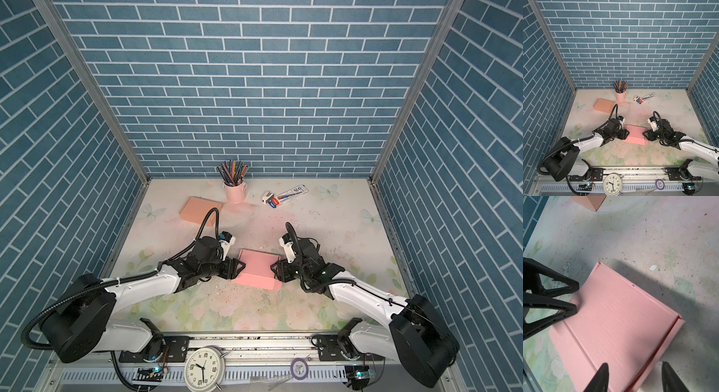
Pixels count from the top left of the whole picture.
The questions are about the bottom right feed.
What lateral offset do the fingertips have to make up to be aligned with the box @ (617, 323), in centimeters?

1.7 left

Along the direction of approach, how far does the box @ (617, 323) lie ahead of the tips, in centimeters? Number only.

5.4

